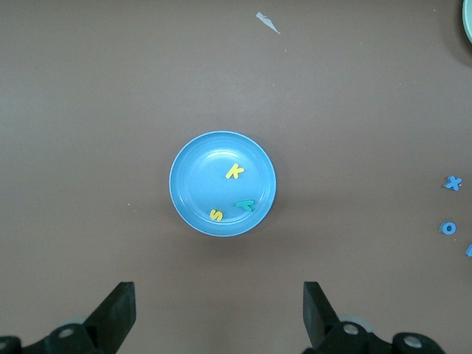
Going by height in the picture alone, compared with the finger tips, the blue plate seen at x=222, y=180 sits higher.
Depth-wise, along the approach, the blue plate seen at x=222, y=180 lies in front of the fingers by 0.384 m.
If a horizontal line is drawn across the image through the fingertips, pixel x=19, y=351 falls below it.
